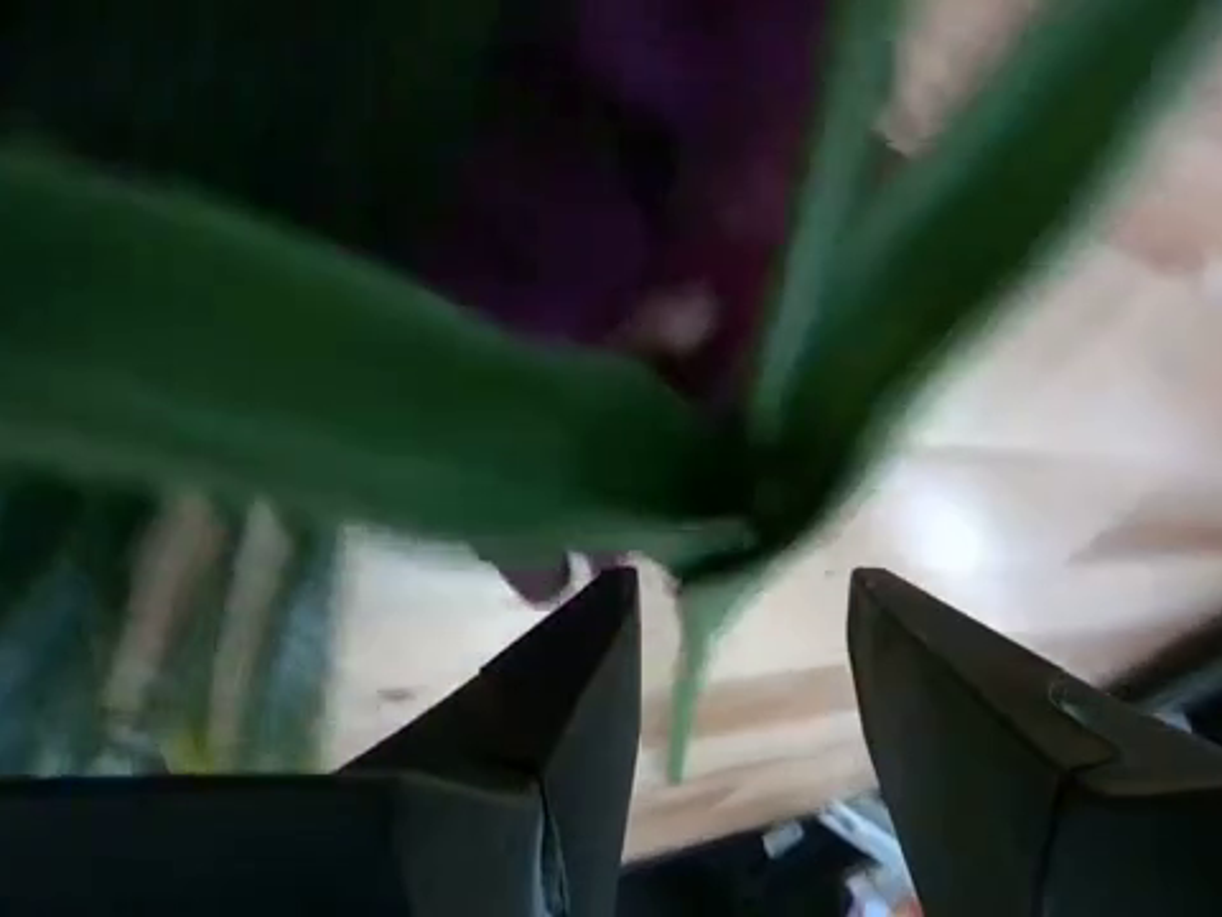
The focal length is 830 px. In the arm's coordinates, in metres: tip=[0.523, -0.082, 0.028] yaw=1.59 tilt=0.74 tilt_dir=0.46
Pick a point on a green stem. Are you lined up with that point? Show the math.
Green stem: pixel (688, 676)
Going straight down, the gripper lands at: (714, 542)
Error right in the image ~ 0.001 m
Error up in the image ~ -0.089 m
Image right, in the arm's axes = (cos(yaw), sin(yaw)) = (cos(1.59), sin(1.59)) = (-0.019, 1.000)
Image up, in the arm's axes = (-sin(yaw), cos(yaw)) = (-1.000, -0.019)
Move = error right * image right + error up * image up = 0.001 * (-0.019, 1.000) + (-0.089) * (-1.000, -0.019) = (0.089, 0.003) m
Goal = tip + move = (0.523, -0.082) + (0.089, 0.003) = (0.612, -0.079) m
Distance to move = sqrt(0.089**2 + 0.003**2) = 0.089 m
Lined up (within 0.02 m)? 0.089 >= 0.02, so no
